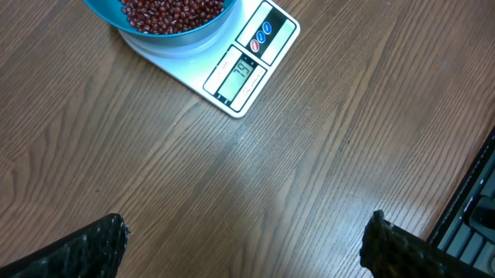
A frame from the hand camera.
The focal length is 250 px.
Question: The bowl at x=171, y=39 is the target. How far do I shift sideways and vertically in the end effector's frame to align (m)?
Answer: It's 0.073 meters left and 0.053 meters up in the gripper's frame.

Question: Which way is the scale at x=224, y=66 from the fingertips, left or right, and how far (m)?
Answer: Something like 0.029 meters left.

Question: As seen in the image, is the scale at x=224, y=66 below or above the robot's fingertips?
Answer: In the image, the scale at x=224, y=66 is above the robot's fingertips.

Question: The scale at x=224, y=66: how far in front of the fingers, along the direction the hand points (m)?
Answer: Around 0.248 meters to go.

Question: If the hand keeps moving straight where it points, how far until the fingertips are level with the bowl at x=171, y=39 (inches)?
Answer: 7.3 inches in the pointing direction.

